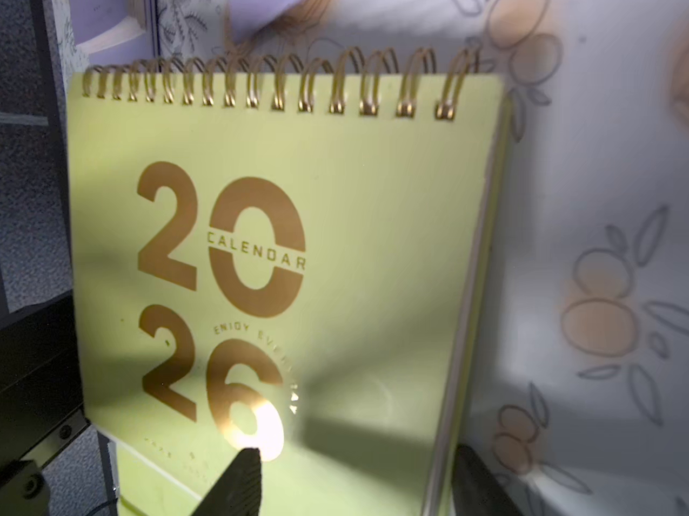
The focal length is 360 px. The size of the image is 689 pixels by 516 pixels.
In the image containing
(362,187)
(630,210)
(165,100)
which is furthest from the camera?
(165,100)

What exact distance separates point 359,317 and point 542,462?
0.170ft

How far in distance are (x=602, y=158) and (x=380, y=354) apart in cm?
6.1

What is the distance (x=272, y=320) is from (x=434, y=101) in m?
0.07

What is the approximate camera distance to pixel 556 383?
78mm

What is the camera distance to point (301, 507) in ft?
0.37

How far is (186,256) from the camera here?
0.401 ft

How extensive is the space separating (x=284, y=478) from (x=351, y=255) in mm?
74

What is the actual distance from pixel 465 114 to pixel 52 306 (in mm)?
177

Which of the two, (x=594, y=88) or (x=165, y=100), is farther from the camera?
(x=165, y=100)

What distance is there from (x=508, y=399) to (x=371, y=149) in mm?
64

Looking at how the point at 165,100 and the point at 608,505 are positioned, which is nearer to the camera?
the point at 608,505

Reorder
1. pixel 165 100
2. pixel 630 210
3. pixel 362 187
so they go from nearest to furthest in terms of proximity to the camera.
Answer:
1. pixel 630 210
2. pixel 362 187
3. pixel 165 100

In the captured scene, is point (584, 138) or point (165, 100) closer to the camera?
point (584, 138)

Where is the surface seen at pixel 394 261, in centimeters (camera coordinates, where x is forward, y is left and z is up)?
(8.6, -1.2, -0.1)

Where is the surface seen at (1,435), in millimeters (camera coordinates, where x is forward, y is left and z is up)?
(136, 128, -62)

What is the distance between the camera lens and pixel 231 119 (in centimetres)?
10.5

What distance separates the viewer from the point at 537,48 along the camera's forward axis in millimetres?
72

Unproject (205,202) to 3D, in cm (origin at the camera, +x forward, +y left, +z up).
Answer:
(11.4, 4.3, 1.6)

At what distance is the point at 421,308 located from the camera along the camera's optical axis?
0.08m

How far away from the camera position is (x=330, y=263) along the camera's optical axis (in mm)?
95

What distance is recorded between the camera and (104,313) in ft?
0.49

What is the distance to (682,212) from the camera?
6.0cm
